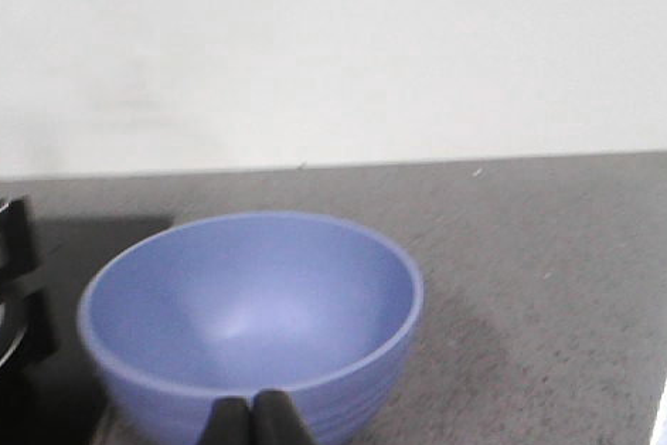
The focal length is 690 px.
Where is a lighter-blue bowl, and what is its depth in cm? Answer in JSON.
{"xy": [237, 305], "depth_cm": 38.0}
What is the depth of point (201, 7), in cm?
56.3
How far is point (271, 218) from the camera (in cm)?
37.4
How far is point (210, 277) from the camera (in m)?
0.377
